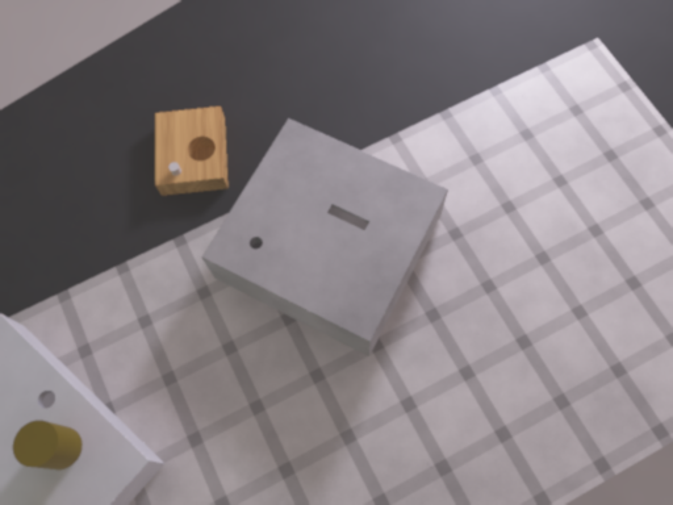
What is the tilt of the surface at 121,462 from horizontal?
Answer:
~0°.
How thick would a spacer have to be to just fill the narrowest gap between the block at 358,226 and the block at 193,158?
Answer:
~3.3 cm.
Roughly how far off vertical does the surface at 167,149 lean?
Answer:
~90°.
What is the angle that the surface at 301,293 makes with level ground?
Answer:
~0°.
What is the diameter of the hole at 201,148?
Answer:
~2.5 cm.
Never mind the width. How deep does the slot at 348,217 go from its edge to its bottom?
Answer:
~0.5 cm.
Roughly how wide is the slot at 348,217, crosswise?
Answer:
~0.9 cm.
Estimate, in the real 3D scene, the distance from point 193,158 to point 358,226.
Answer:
~17.7 cm.
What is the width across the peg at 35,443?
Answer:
~3.0 cm.
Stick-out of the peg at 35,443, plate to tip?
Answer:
~4.1 cm.
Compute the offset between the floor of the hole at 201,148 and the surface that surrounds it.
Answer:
~1.9 cm.
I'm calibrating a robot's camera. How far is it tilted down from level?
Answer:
~69°.
